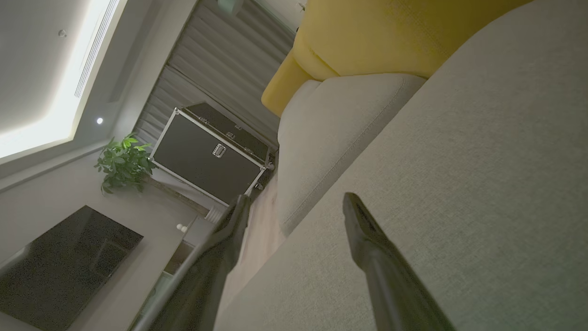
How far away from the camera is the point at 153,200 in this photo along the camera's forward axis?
3185 mm

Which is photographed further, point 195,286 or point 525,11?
point 525,11

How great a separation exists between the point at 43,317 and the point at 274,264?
7.514 feet

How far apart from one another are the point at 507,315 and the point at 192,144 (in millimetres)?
2785

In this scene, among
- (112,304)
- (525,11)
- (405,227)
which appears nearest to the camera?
(405,227)

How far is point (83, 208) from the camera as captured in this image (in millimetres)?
2387

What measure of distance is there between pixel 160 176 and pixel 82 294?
1.868 meters

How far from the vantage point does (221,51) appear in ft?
10.796

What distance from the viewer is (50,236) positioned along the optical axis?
1968mm

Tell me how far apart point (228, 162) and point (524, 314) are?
8.901ft

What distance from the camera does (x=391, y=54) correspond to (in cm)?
61.3

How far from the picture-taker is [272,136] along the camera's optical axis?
3656 millimetres

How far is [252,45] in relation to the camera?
327.9 centimetres

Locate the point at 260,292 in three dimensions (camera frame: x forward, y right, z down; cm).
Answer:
(40.1, -6.1, 22.9)

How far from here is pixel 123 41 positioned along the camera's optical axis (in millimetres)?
2777

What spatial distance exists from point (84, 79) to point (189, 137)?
49.14 inches

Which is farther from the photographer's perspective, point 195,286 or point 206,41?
point 206,41

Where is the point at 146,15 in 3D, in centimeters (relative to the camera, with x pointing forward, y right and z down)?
(285.7, -177.6, -180.5)

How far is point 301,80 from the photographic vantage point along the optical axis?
262.3 cm

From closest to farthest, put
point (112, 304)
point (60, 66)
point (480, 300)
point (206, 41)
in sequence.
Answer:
point (480, 300) → point (112, 304) → point (60, 66) → point (206, 41)

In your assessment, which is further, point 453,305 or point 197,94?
point 197,94

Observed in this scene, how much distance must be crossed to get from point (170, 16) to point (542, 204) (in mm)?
3978

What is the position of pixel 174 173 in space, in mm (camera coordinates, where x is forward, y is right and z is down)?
(2686, -1394, 92)
